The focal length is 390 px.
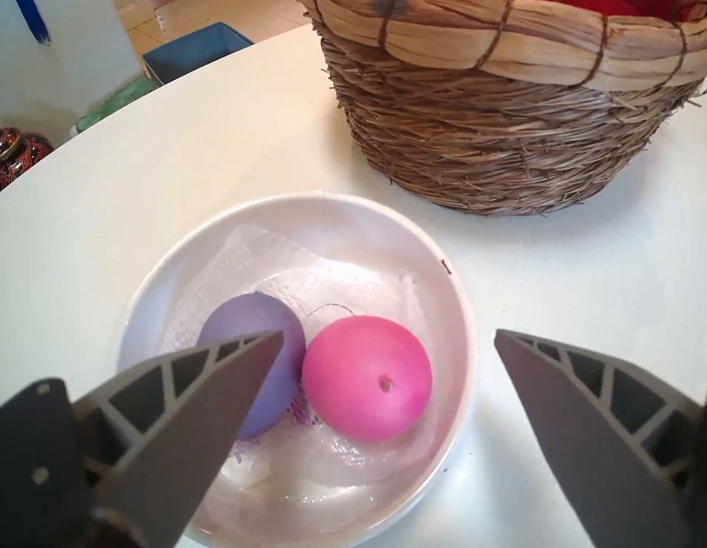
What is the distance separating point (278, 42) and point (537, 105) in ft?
0.984

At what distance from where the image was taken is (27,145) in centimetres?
88.2

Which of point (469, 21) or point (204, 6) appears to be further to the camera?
point (204, 6)

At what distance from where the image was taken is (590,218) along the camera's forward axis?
219mm

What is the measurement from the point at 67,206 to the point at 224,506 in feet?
0.777

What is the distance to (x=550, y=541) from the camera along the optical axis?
5.65 inches

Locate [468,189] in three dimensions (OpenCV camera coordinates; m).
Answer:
(0.062, -0.045, 0.203)

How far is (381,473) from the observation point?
5.94 inches

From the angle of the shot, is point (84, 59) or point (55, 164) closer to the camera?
point (55, 164)

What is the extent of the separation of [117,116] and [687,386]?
437 millimetres

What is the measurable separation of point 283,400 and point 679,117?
0.353 m

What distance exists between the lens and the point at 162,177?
0.876 ft

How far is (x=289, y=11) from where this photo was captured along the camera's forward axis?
2.022 metres

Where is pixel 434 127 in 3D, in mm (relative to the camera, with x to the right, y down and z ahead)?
(38, -67, 173)

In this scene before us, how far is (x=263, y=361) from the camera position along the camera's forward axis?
115 mm

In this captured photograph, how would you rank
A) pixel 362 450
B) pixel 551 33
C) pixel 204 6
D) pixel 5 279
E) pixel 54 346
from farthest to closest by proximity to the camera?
1. pixel 204 6
2. pixel 5 279
3. pixel 54 346
4. pixel 362 450
5. pixel 551 33

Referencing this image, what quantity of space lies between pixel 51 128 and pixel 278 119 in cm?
125.9

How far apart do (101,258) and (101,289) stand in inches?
0.91

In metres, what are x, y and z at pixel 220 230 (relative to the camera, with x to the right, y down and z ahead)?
(-0.060, -0.019, 0.175)

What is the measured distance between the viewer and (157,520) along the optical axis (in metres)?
0.071

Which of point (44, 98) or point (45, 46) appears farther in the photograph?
point (44, 98)

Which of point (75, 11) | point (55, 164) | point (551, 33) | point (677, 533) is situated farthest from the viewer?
point (75, 11)

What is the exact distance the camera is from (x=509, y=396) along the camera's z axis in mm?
175
